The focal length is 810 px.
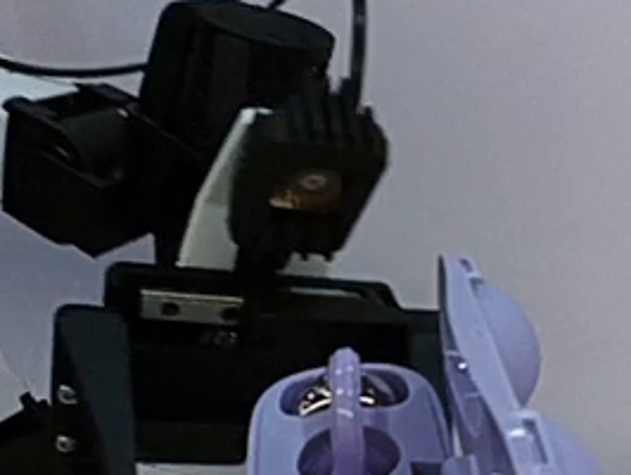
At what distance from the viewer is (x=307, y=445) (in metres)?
0.099

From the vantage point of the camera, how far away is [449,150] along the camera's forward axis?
2.101ft

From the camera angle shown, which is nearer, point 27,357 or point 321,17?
point 321,17

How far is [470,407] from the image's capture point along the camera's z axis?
90 mm

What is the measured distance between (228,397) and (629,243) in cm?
49.5

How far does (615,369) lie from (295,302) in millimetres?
535

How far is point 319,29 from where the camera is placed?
0.320 meters

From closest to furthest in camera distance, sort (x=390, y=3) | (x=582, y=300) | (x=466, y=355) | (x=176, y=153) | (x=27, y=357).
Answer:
(x=466, y=355) → (x=176, y=153) → (x=390, y=3) → (x=582, y=300) → (x=27, y=357)

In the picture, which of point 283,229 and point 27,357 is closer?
point 283,229

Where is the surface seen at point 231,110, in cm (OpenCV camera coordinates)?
(-3.1, -4.6, 29.4)

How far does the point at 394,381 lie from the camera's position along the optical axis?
0.110m

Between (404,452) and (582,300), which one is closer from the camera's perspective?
(404,452)

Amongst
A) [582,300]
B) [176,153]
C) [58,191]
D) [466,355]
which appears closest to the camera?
[466,355]

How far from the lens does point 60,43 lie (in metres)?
0.627

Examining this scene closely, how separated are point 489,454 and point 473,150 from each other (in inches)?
22.67

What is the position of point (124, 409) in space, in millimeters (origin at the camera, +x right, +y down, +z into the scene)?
(-54, 48, 220)

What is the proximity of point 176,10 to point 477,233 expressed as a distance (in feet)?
1.359

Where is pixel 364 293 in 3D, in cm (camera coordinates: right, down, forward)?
(1.7, 1.9, 28.1)

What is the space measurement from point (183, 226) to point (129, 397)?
3.95 inches

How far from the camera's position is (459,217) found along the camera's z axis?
2.170ft

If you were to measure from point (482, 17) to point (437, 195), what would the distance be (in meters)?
0.149

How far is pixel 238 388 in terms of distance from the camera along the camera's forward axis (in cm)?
26.9

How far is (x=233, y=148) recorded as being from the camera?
264 millimetres
